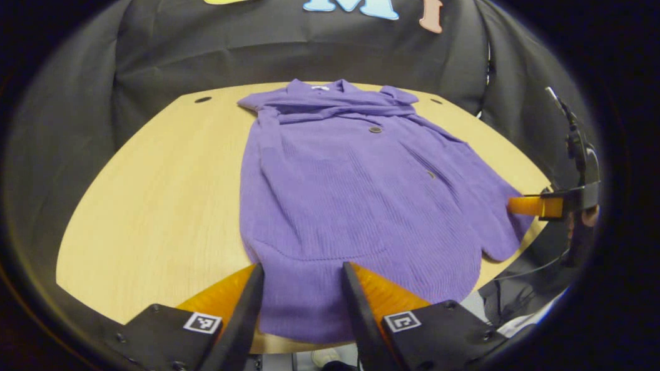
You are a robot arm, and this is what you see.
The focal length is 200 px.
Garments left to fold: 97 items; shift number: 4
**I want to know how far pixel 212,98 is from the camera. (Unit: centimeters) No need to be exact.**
54 cm

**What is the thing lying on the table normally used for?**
It is worn on the upper body as clothing.

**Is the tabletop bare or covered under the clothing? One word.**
Bare

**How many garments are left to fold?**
There are 97 items left to fold.

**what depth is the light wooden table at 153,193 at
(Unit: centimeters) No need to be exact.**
20 cm

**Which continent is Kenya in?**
Kenya is in Africa.

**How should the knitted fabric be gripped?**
Gently, without pulling or snagging it.

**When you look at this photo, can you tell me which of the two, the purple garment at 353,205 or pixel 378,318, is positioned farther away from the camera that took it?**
the purple garment at 353,205

